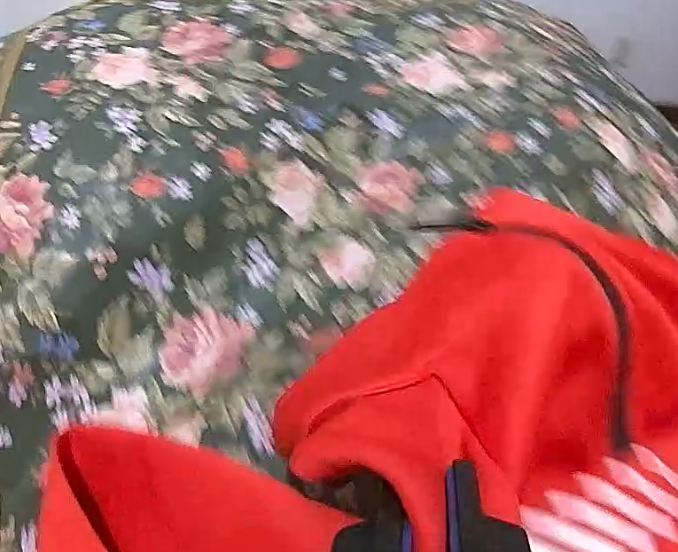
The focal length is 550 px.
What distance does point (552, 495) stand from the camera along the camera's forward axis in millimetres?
199

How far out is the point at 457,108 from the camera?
424 millimetres

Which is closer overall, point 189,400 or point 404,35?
point 189,400

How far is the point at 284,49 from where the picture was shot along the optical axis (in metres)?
0.45

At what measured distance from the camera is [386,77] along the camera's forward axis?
0.46 m

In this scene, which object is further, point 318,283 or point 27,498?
point 318,283

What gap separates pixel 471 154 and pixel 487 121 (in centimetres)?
4.7

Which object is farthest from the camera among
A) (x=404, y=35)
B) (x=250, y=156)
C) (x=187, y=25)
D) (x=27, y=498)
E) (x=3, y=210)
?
(x=404, y=35)

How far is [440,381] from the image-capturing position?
14.7 centimetres

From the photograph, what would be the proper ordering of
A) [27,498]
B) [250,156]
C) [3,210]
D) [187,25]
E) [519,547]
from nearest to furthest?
[519,547] → [27,498] → [3,210] → [250,156] → [187,25]

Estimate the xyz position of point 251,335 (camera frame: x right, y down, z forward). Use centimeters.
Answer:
(-5.6, 3.7, 34.1)

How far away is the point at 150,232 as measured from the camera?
33.4 centimetres

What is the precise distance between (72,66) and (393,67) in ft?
0.90

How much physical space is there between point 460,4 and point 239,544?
1.871 feet

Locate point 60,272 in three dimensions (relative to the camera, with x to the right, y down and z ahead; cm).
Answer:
(-17.2, -0.6, 30.5)

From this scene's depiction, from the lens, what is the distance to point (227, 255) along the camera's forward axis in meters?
0.36

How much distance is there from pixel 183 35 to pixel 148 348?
0.871 ft

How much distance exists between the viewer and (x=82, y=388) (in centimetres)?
30.9

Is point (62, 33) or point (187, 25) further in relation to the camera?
point (187, 25)

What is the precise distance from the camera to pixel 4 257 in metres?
0.30

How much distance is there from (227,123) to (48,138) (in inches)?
5.15

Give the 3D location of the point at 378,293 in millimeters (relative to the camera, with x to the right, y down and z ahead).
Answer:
(25, 11, 343)
